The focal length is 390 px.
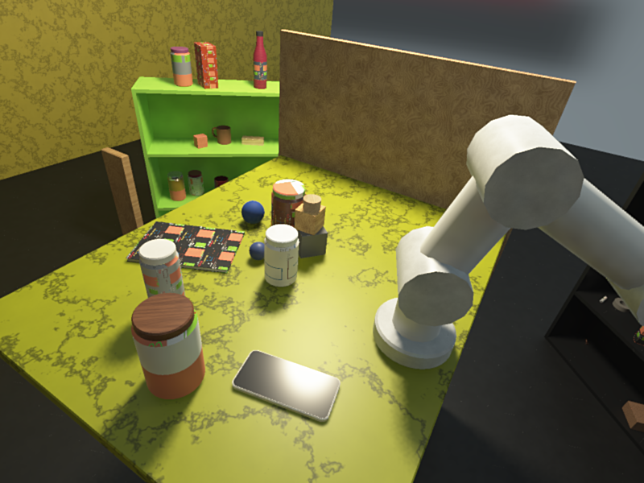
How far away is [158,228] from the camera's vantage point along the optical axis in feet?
2.953

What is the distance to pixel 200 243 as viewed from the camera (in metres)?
0.865

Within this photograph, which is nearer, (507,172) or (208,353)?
(507,172)

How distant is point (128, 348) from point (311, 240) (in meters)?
0.402

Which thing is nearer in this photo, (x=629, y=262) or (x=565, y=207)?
(x=565, y=207)

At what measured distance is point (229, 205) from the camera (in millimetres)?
1025

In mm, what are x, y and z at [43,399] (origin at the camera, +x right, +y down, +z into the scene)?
(-1005, 572, 1407)

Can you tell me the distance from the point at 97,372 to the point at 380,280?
21.03 inches

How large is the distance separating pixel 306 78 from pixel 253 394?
2.961 feet

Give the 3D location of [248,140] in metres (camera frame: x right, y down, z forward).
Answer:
(-0.371, -0.509, 1.959)

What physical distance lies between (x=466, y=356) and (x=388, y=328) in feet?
4.048

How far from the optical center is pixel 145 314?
1.682ft

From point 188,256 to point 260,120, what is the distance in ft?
4.429

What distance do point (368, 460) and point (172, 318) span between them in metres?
0.321

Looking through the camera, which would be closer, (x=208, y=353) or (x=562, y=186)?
(x=562, y=186)

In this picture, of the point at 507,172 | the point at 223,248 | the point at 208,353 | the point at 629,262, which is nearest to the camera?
the point at 507,172

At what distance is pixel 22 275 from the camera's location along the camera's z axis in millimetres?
1914

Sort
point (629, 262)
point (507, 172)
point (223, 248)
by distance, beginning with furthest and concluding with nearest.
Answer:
point (223, 248) > point (629, 262) > point (507, 172)

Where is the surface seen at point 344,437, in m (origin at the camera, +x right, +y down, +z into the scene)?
(0.031, 0.273, 0.542)

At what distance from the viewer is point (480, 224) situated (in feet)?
1.683

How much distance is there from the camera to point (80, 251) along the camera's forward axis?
2.099m

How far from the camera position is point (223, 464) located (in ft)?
1.644

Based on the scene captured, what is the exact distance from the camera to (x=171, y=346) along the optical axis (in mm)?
502
